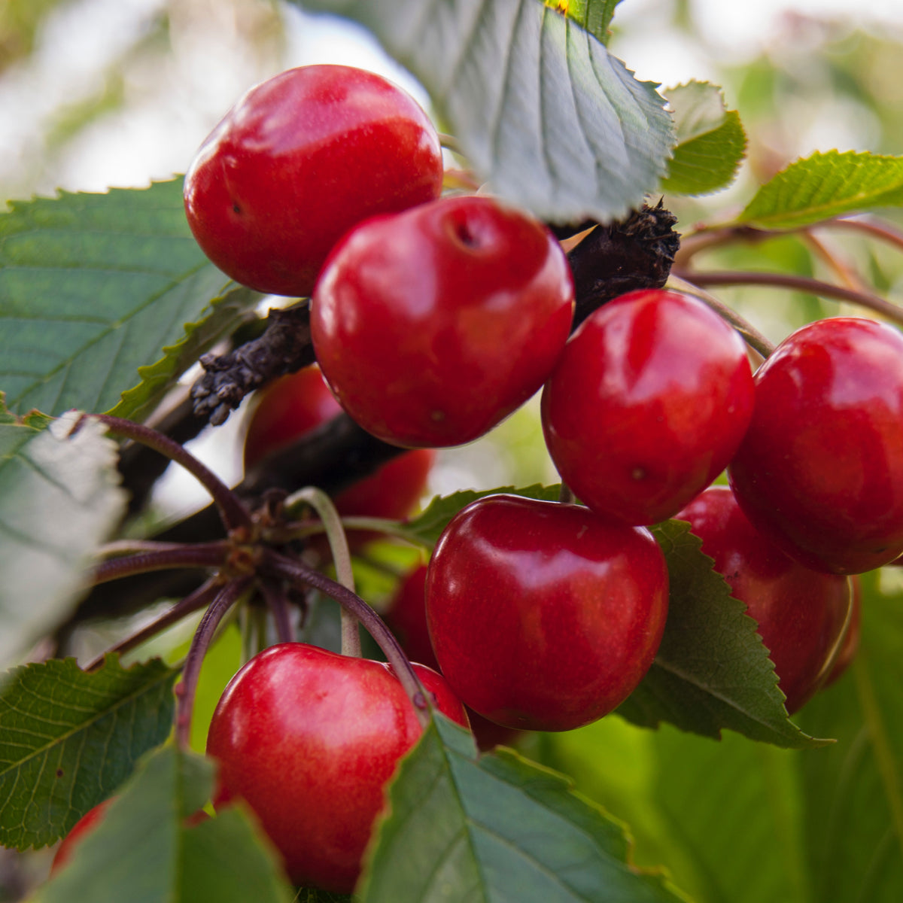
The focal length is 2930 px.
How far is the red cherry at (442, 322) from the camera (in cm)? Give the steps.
Edge pixels: (310, 319), (573, 319)
Physical size ≈ 2.2 cm
Size in the image = 573 − 310 = 263 px
Distance = focal length × physical size ÷ size in the image = 2930 × 2.2 ÷ 263 = 24.5 cm
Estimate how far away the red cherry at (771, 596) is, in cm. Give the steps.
Edge pixels: (710, 487), (821, 685)
Physical size ≈ 2.2 cm
Size in the image = √((821 − 710)² + (685 − 487)²) = 227 px
Distance = focal length × physical size ÷ size in the image = 2930 × 2.2 ÷ 227 = 28.4 cm
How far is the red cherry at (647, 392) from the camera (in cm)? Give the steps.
Edge pixels: (647, 289), (647, 525)
Physical size ≈ 2.0 cm
Size in the image = 525 − 289 = 236 px
Distance = focal length × physical size ÷ size in the image = 2930 × 2.0 ÷ 236 = 24.8 cm
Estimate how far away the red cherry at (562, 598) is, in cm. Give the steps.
Edge pixels: (425, 612), (667, 612)
Physical size ≈ 2.2 cm
Size in the image = 667 − 425 = 242 px
Distance = focal length × physical size ÷ size in the image = 2930 × 2.2 ÷ 242 = 26.6 cm
